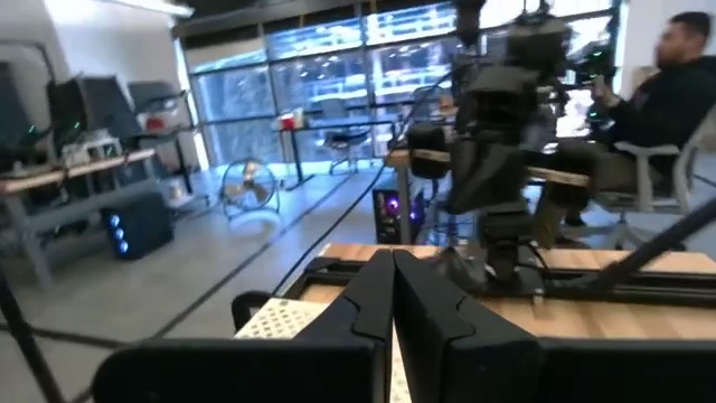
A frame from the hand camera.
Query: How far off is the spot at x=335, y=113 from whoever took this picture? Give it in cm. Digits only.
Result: 545.9
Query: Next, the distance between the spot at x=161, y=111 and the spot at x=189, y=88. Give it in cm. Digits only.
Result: 102.1
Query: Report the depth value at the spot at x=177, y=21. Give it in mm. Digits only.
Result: 5707
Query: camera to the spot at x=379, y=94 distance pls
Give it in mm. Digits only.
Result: 5247
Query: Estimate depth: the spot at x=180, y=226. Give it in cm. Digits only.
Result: 438.8
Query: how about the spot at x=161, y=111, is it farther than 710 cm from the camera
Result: No.
